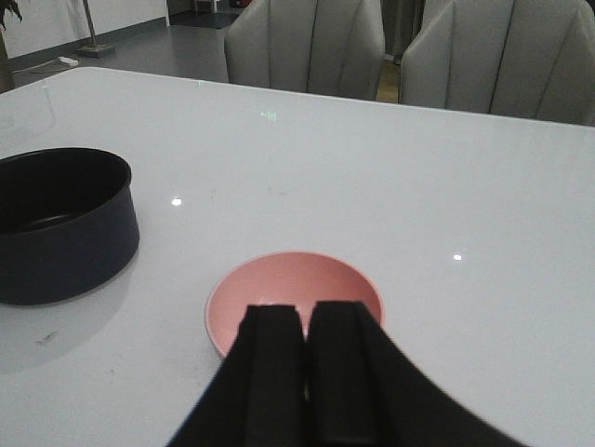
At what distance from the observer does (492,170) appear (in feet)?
2.145

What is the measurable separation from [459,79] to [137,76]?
80.8 cm

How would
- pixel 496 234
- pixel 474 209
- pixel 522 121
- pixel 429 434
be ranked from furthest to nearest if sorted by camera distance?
pixel 522 121 > pixel 474 209 > pixel 496 234 > pixel 429 434

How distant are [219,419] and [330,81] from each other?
53.76 inches

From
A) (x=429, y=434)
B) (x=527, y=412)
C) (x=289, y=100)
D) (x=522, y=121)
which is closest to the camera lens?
(x=429, y=434)

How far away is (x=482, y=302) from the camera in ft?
1.423

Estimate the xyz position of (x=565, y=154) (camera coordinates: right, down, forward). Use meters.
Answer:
(0.410, -0.088, 0.699)

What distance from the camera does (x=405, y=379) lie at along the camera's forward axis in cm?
7.7

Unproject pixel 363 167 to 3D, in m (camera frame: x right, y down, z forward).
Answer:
(0.099, -0.066, 0.666)

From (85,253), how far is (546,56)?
114.3 cm

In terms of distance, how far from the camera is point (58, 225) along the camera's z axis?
15.27 inches

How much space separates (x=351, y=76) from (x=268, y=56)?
0.897 ft

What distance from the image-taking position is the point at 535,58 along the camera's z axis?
1.136m

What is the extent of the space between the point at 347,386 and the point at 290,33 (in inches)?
55.28

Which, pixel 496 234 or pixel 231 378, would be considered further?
pixel 496 234

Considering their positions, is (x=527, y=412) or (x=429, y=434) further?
(x=527, y=412)

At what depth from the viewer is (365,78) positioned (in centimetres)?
124.8

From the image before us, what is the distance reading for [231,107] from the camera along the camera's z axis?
873 mm

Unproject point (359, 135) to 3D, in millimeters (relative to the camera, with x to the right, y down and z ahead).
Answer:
(107, -128, 762)

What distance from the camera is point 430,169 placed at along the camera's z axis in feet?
2.165

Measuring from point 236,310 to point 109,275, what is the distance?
0.506 feet

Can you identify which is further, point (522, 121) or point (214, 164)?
point (522, 121)

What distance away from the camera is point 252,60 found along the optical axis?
4.487 feet
